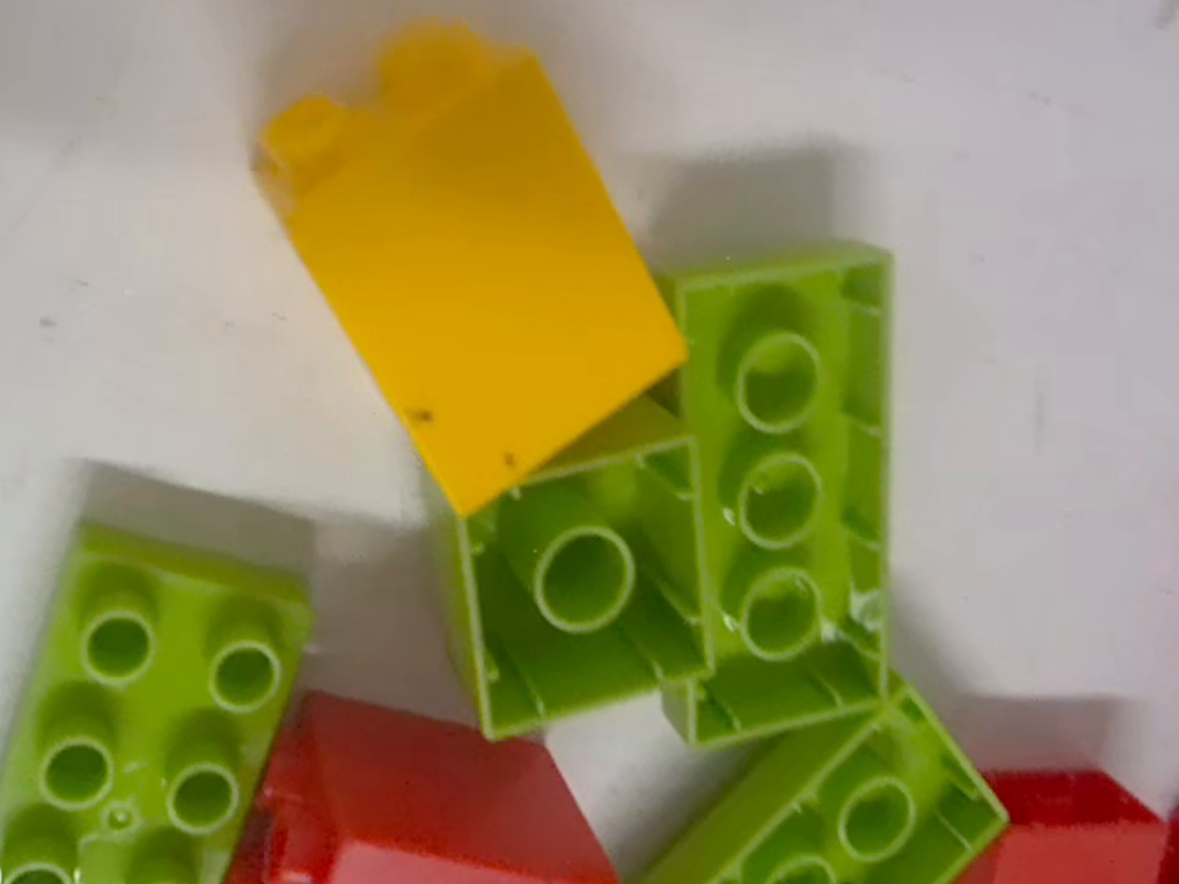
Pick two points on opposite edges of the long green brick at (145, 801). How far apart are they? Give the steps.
Physical size: about 3.0 cm
Opposite edges: (7, 757), (236, 830)
Size in the image = sqrt((236 - 7)^2 + (830 - 757)^2) = 240 px
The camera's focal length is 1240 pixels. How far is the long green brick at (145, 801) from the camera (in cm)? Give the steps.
Depth = focal length * physical size / size in the image = 1240 * 3.0 / 240 = 15.5 cm
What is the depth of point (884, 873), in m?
0.193
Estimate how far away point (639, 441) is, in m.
0.152
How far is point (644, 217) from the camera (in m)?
0.172
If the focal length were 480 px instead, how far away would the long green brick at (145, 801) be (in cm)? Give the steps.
Depth = focal length * physical size / size in the image = 480 * 3.0 / 240 = 6.0 cm
